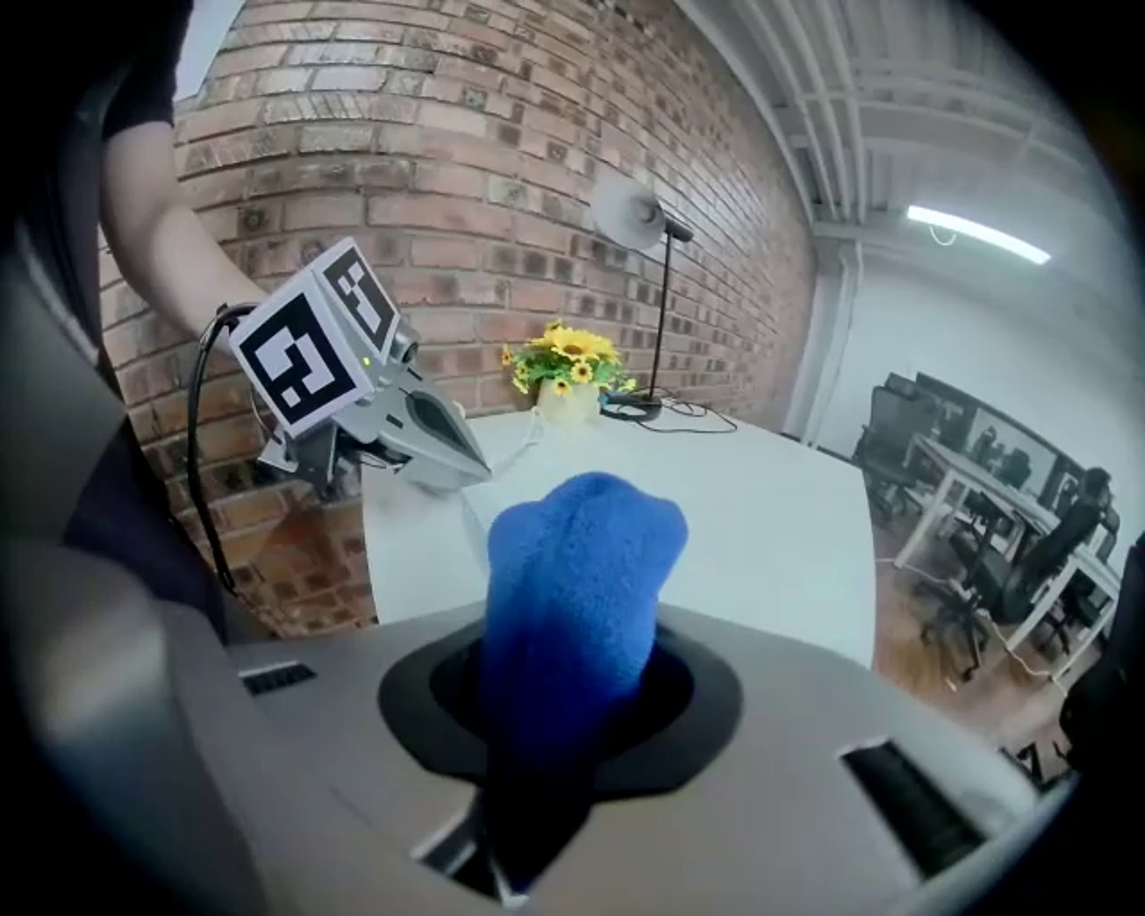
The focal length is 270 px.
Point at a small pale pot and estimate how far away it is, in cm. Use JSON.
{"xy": [578, 405], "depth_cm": 48.6}
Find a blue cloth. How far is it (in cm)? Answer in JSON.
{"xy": [582, 560], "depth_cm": 6.9}
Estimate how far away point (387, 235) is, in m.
0.281
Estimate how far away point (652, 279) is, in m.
0.636
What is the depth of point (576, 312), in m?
0.543
